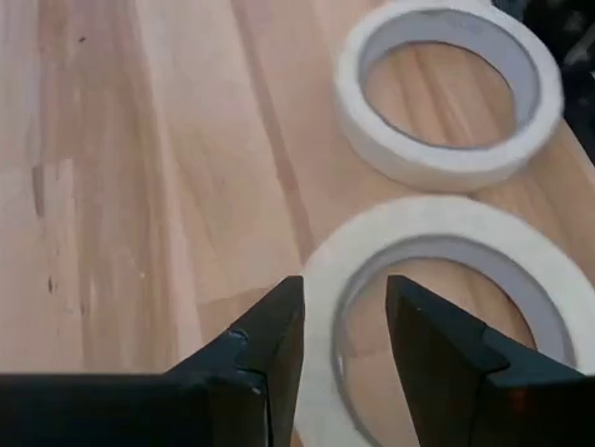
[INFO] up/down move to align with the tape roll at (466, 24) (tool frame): up: 8 cm
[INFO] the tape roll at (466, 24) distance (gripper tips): 16 cm
